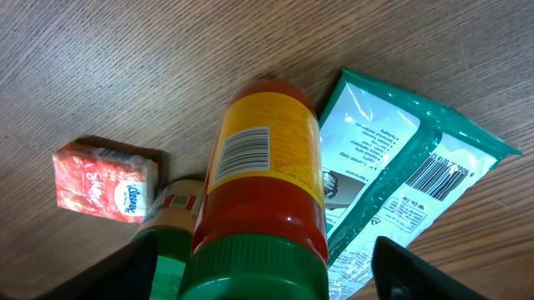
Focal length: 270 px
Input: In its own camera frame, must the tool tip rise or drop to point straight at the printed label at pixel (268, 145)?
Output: In the wrist camera image, pointing straight at the printed label at pixel (268, 145) requires the gripper to move up.
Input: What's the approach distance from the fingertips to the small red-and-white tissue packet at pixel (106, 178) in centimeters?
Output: The small red-and-white tissue packet at pixel (106, 178) lies ahead of the gripper tips, along the gripper axis, by 10.8 cm.
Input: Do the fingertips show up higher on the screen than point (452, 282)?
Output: Yes.
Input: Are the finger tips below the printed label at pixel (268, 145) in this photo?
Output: Yes.
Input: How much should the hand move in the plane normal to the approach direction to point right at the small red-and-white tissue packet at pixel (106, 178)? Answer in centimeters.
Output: The sideways and vertical offset from the gripper's axis to the small red-and-white tissue packet at pixel (106, 178) is 12.3 cm left and 3.6 cm down.
